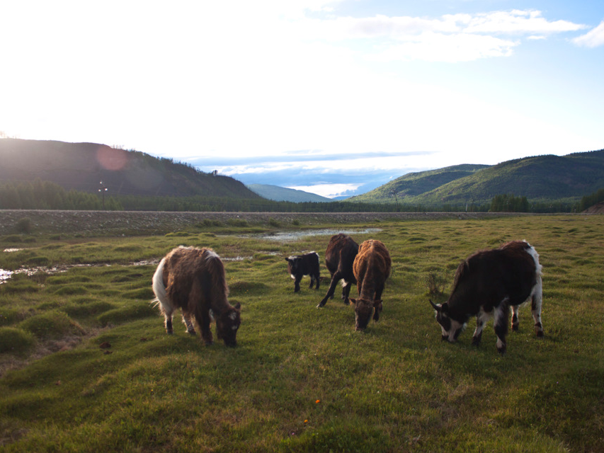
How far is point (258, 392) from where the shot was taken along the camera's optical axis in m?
6.17

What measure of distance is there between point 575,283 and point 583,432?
10.9 m

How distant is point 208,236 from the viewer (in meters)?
32.8

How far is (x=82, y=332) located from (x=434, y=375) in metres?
9.33

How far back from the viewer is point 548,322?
934 cm

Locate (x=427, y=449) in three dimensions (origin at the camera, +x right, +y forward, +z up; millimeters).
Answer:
(1820, 4745, -3235)

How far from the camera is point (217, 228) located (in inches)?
1702

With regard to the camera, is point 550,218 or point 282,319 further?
point 550,218

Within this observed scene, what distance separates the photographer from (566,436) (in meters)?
5.05

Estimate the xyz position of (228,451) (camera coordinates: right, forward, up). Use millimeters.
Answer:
(-1068, 4769, -3271)

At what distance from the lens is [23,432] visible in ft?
17.4

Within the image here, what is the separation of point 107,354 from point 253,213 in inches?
2035

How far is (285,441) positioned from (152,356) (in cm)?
445

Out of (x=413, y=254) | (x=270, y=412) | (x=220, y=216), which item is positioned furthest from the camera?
(x=220, y=216)

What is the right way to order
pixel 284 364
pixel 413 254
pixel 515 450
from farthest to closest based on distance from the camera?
pixel 413 254
pixel 284 364
pixel 515 450

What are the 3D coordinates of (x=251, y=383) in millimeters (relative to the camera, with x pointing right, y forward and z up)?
(-1001, 6550, -3136)

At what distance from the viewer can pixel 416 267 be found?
1765 centimetres

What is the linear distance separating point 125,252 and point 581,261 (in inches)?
1124

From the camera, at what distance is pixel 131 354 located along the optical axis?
7897mm

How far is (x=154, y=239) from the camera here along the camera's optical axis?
1255 inches

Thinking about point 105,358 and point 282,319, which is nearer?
point 105,358

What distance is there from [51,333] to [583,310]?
51.4 ft
